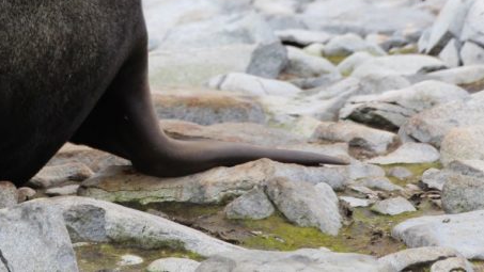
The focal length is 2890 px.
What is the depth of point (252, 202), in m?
6.848
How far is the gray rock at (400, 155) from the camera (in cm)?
741.0
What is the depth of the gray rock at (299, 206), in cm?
668.4
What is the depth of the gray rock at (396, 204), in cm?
670.3
